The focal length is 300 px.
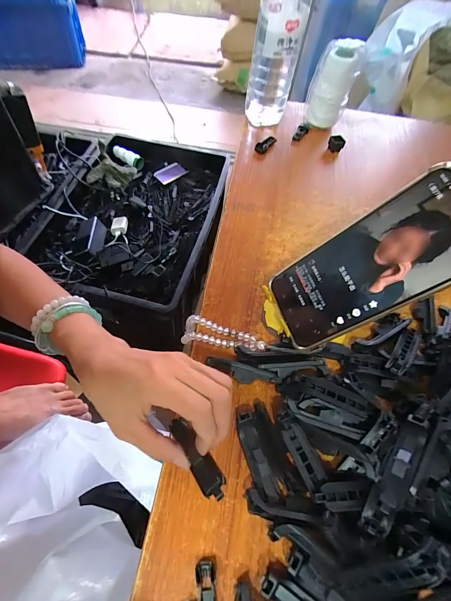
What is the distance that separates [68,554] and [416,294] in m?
0.527

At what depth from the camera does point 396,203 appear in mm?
245

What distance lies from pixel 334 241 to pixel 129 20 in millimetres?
2761

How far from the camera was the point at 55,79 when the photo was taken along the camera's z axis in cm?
175.2

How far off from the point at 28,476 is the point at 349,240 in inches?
16.91

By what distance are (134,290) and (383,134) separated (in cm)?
59.5

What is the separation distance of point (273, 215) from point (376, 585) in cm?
38.4

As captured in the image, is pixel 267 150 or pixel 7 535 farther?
pixel 267 150

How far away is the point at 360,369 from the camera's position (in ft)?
0.997

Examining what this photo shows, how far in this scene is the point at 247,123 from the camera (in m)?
0.547

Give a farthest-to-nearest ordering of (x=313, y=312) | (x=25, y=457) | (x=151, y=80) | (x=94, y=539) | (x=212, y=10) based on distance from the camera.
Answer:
(x=212, y=10) → (x=151, y=80) → (x=94, y=539) → (x=25, y=457) → (x=313, y=312)

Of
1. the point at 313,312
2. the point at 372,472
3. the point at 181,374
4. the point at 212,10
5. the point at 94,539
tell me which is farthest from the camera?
the point at 212,10

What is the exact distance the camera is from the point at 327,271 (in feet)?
0.912

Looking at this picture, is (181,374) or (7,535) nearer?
(181,374)

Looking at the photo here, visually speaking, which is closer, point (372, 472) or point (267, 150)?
point (372, 472)

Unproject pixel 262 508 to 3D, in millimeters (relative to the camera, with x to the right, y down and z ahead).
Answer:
(27, 158, 232)

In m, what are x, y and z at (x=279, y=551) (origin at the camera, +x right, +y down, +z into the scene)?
(0.040, 0.192, 0.234)

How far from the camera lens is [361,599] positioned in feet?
0.684

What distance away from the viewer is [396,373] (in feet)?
0.983

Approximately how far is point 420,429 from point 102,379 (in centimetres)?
25.0

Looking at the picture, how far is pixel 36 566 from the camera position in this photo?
1.165 feet

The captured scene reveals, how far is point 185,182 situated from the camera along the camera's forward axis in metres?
0.961

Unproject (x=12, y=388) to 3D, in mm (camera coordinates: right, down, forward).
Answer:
(-331, 136, 442)
